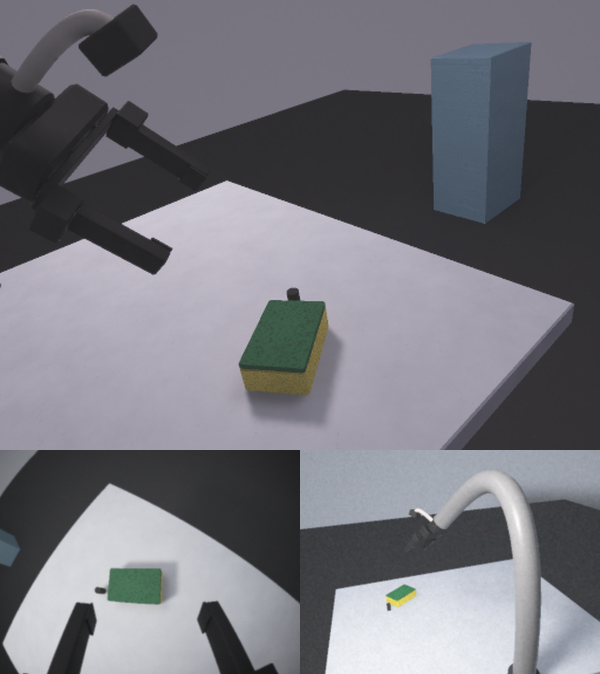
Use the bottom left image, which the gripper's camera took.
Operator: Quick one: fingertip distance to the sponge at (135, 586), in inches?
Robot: 7 inches
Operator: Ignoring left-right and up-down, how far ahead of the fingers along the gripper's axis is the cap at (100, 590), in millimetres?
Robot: 178 millimetres
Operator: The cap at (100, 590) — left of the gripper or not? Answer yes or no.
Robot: yes
